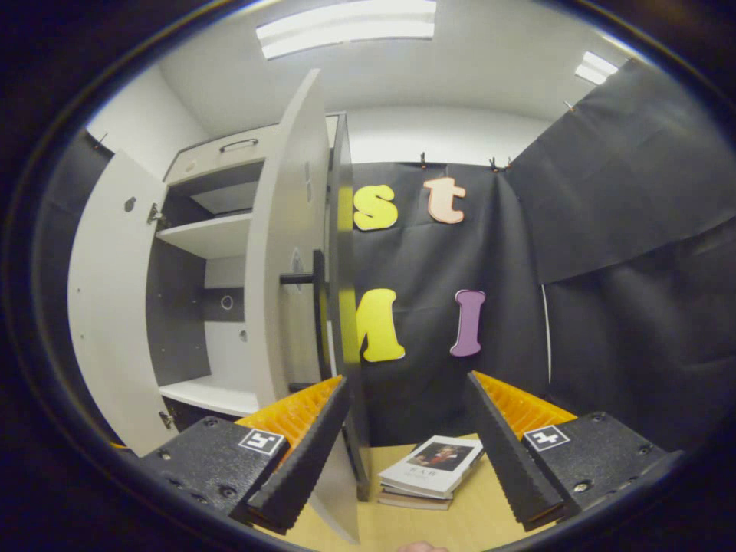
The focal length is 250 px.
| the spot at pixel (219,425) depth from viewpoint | 0.069m. |
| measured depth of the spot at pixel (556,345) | 0.717m. |
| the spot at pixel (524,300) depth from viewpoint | 0.802m. |
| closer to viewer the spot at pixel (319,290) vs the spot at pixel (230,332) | The spot at pixel (319,290). |
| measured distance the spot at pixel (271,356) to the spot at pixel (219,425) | 0.076m. |
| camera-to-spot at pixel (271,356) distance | 0.145m. |
